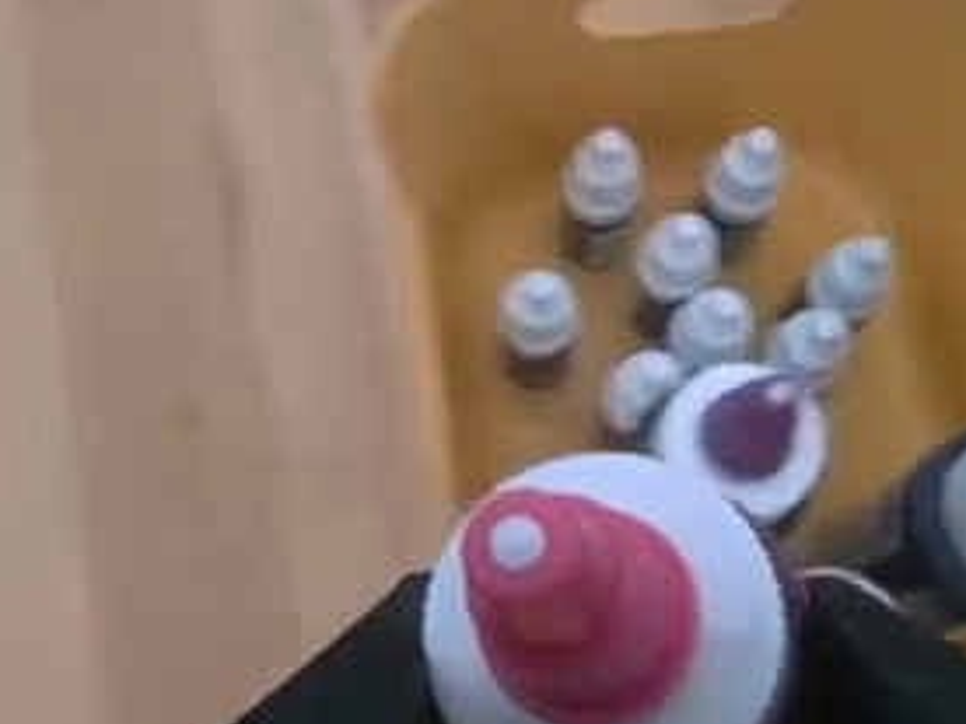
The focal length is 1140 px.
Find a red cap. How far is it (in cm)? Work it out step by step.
Pixel: (579, 578)
Edges: (470, 610), (694, 610)
Apparent span = 694 - 470 = 224 px
True span ≈ 1.6 cm
Depth = focal length × true span / apparent span = 1140 × 1.6 / 224 = 8.1 cm
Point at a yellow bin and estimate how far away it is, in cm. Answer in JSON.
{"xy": [897, 54], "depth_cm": 25.4}
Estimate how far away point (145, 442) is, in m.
0.288
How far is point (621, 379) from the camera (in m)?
0.249
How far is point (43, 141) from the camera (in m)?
0.309
